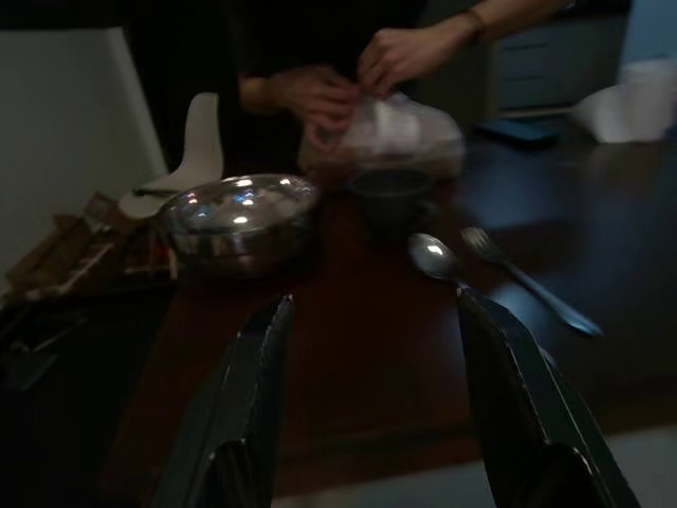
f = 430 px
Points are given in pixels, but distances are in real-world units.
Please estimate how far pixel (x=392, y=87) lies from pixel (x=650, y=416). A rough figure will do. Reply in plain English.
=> Best guess: 19 inches.
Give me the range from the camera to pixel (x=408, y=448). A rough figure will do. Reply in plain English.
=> Pixel (x=408, y=448) sits about 10 inches away.
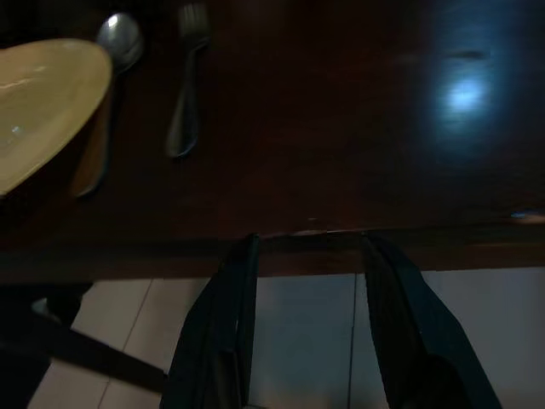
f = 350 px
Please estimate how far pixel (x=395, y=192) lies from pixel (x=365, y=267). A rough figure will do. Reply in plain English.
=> Best guess: 2 inches.
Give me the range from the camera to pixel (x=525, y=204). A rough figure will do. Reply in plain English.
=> Pixel (x=525, y=204) sits about 5 inches away.
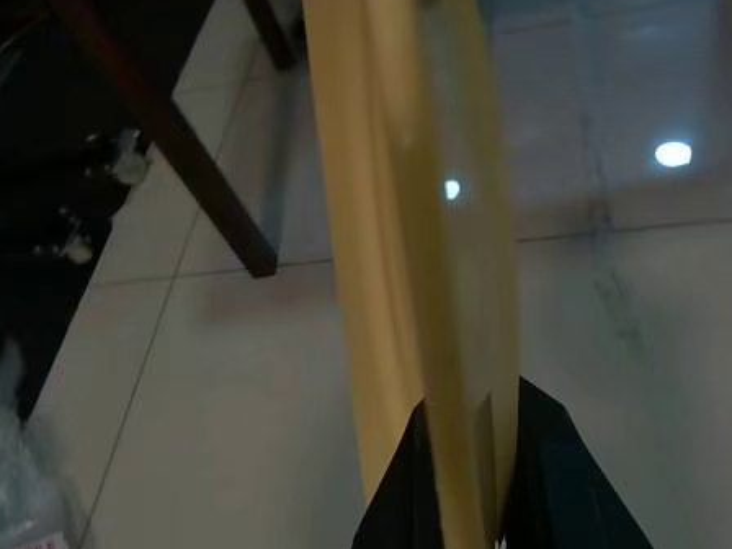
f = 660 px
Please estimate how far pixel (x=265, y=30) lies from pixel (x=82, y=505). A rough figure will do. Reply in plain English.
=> Best guess: 34 inches.
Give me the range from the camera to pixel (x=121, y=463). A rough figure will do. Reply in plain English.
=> Pixel (x=121, y=463) sits about 35 inches away.
